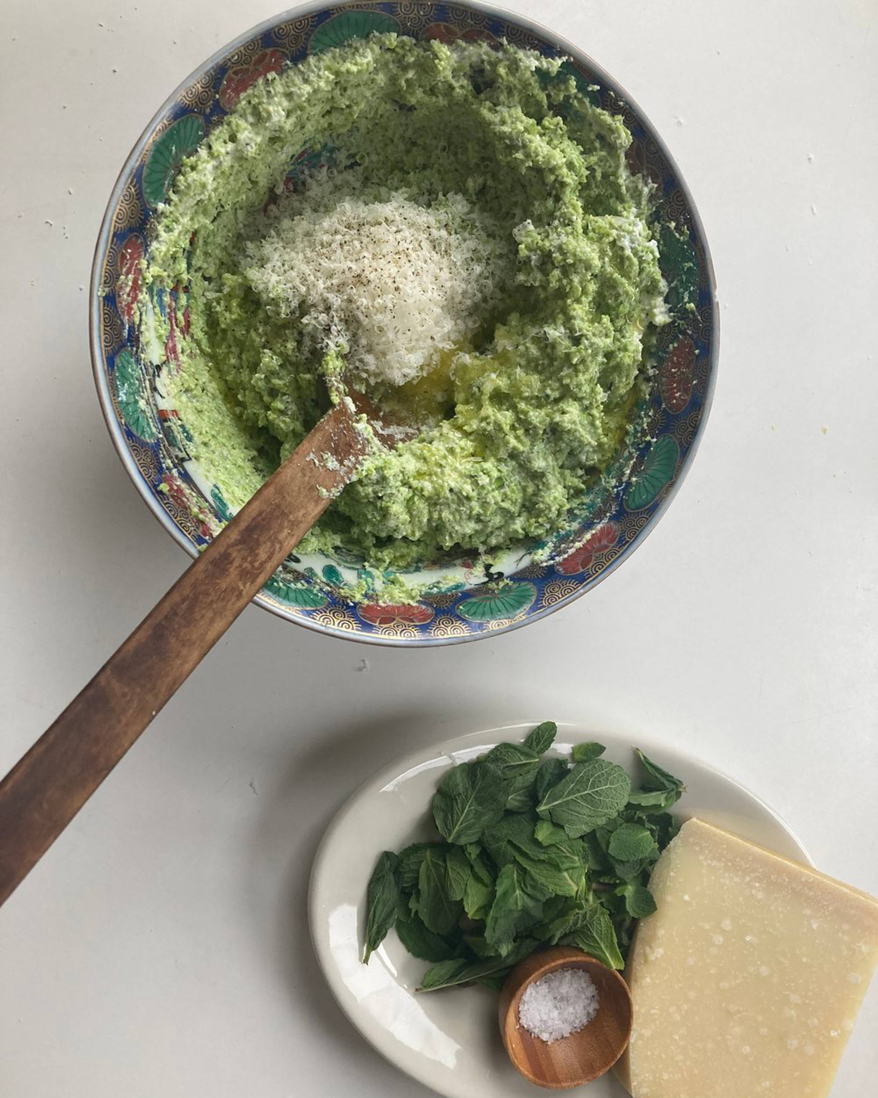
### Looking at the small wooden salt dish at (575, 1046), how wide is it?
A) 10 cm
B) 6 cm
B) 6 cm

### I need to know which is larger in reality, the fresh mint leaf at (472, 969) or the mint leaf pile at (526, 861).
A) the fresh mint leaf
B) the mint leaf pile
B) the mint leaf pile

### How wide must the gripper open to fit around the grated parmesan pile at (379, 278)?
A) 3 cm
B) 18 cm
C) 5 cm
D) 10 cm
D) 10 cm

